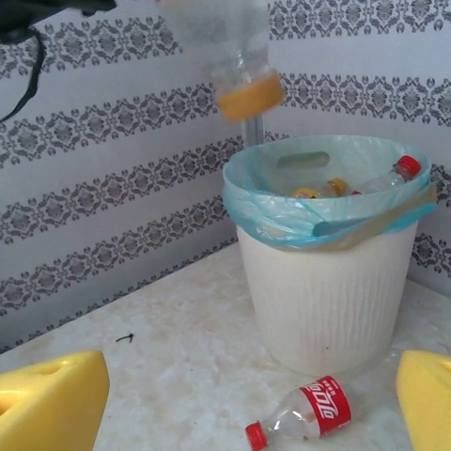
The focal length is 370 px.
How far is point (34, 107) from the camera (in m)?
0.621
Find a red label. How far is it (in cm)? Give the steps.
Position in the image: (324, 394)
Endpoints: (314, 410), (345, 397)
Apparent size = sqrt((345 - 314)^2 + (410 - 397)^2) = 34 px
Actual size: about 4.3 cm
Distance from the camera = focal length * actual size / apparent size = 370 * 4.3 / 34 = 46.8 cm
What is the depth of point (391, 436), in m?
0.462
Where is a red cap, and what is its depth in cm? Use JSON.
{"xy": [406, 162], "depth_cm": 49.2}
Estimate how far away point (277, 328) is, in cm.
53.2
